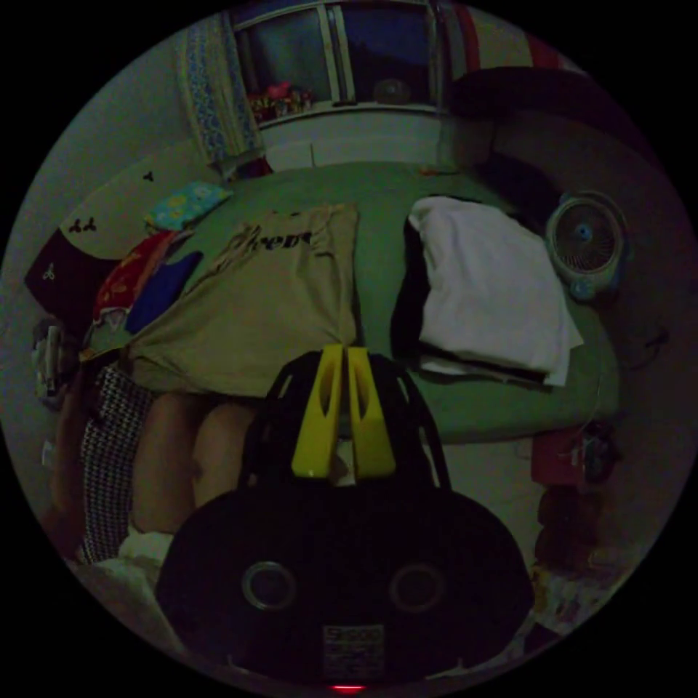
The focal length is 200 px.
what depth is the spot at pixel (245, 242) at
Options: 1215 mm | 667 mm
667 mm

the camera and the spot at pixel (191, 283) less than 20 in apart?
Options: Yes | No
No

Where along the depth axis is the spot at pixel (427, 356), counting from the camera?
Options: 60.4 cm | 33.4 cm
33.4 cm

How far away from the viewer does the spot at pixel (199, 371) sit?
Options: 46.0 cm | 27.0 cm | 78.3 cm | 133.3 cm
46.0 cm

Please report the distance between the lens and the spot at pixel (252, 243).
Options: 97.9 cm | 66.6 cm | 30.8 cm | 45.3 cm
66.6 cm

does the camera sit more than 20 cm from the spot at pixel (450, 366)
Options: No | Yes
Yes

